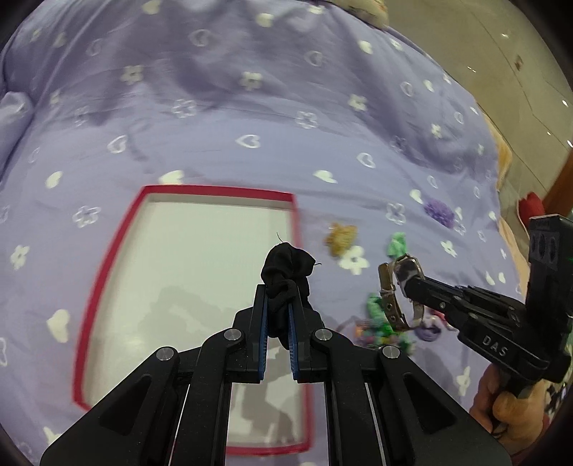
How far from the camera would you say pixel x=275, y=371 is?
about 175 millimetres
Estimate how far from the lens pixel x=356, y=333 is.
about 210 millimetres
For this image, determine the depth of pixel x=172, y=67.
about 287 millimetres
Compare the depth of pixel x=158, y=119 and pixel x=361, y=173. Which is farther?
pixel x=361, y=173
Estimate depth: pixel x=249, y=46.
about 312 millimetres
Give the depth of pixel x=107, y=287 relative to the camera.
about 184 millimetres
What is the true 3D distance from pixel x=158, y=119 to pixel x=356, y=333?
about 445 millimetres
